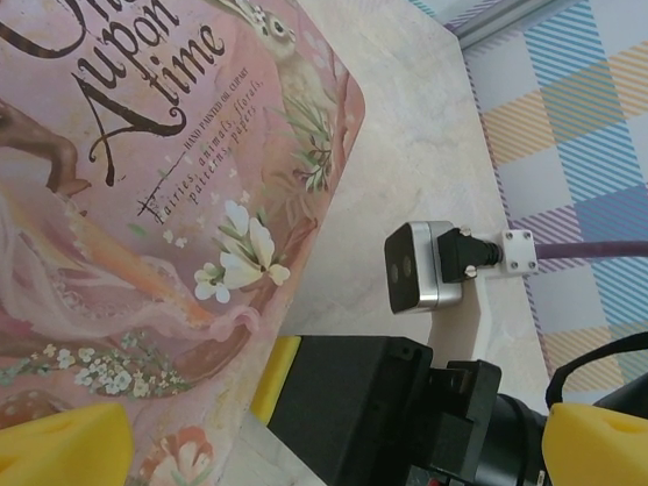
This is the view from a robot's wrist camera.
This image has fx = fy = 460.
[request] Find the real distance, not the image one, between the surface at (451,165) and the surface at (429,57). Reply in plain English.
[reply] Going straight from the surface at (451,165) to the surface at (429,57) covers 14.4 centimetres.
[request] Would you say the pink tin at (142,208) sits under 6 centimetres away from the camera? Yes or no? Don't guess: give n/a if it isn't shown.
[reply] no
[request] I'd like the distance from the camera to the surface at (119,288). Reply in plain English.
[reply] Looking through the camera, the surface at (119,288) is about 11.4 centimetres away.
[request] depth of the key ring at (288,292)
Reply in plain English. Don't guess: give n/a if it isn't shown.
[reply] n/a
